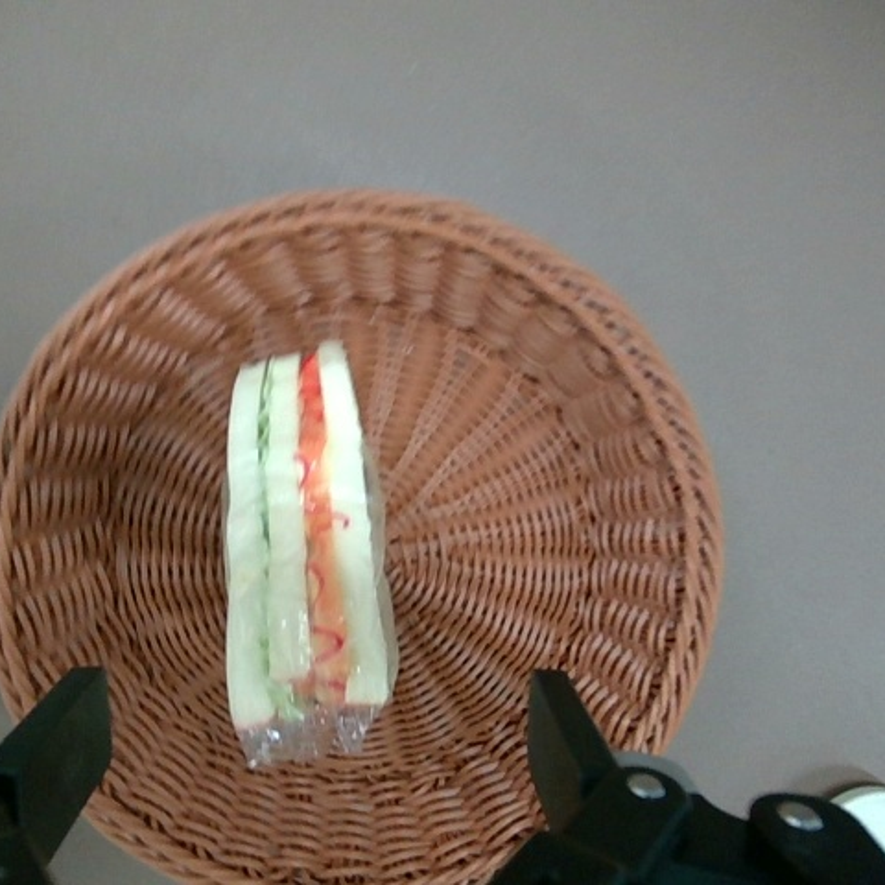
Should the TCP slide left or right to align with the basket near 594,480?
=> right
How far ahead of the fingertips is the basket near 594,480, measured along the gripper's pointing direction (mm)?
=> 158
Looking at the wrist camera feed, what's the up/down separation between the basket near 594,480 and the gripper's pointing line (mm)? Count up as positive.
=> +14
